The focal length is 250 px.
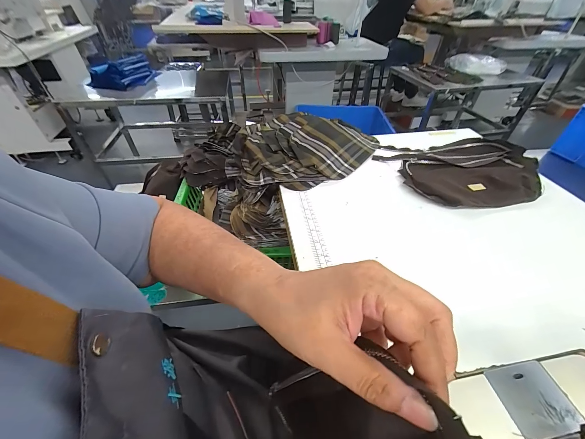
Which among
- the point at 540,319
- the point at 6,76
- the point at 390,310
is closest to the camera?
the point at 390,310

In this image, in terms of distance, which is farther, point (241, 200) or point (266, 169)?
point (241, 200)

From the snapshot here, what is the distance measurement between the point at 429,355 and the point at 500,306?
272 millimetres

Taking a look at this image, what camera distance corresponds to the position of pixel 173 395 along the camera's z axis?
0.655ft

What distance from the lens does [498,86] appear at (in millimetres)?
1576

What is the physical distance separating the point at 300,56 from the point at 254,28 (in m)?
0.281

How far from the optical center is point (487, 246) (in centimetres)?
39.5

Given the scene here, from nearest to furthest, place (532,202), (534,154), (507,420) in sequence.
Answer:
(507,420)
(532,202)
(534,154)

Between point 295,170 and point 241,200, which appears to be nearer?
point 295,170

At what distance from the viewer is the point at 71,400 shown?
0.150 meters

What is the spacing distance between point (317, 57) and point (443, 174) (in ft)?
4.248

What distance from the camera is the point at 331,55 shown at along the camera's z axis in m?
1.499

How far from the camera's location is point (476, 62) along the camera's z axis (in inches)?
67.56

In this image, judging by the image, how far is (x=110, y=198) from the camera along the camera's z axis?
0.895 ft

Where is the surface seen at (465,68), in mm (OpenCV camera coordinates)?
(1204, -1052, 1740)

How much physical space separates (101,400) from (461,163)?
65.1cm

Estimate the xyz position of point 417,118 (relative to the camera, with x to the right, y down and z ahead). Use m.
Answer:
(1.109, -0.896, 2.219)

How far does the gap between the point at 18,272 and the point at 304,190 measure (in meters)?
0.377

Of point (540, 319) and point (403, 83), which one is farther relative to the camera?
point (403, 83)

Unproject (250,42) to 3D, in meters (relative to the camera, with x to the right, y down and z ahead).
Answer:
(-0.227, -0.964, 1.363)

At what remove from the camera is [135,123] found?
180.3cm

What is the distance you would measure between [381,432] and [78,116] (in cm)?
288.1

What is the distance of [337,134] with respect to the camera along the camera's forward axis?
22.50 inches
